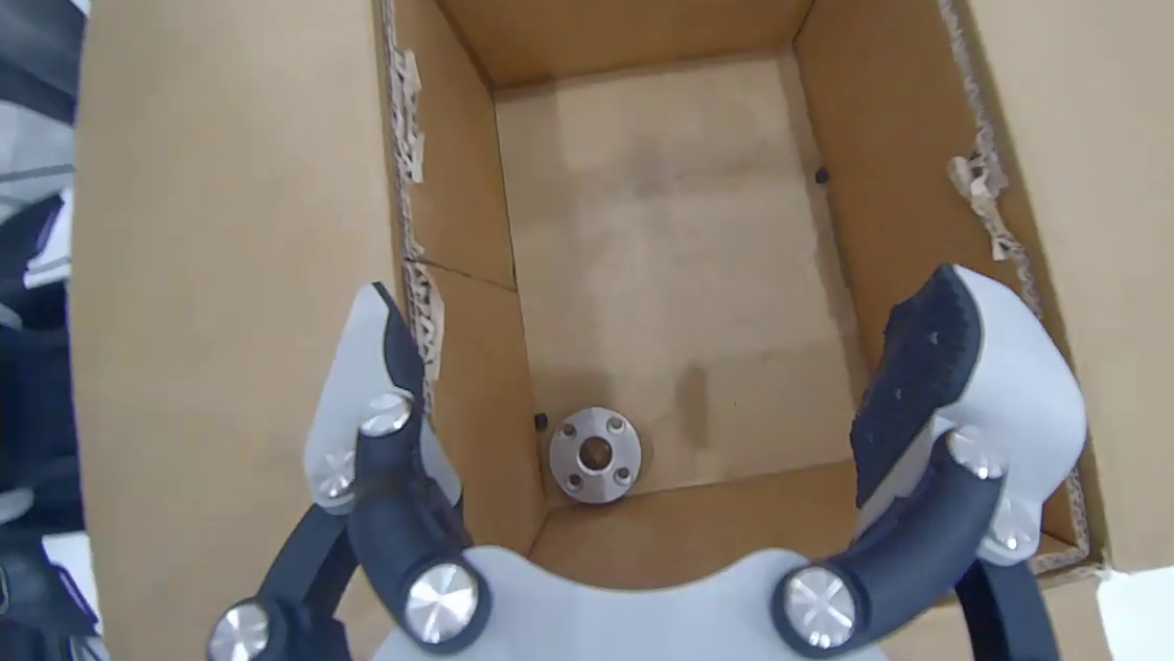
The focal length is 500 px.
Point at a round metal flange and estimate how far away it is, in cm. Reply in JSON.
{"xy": [597, 446], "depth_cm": 31.3}
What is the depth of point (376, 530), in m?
0.069
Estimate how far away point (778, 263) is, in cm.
33.7
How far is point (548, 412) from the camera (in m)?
0.325
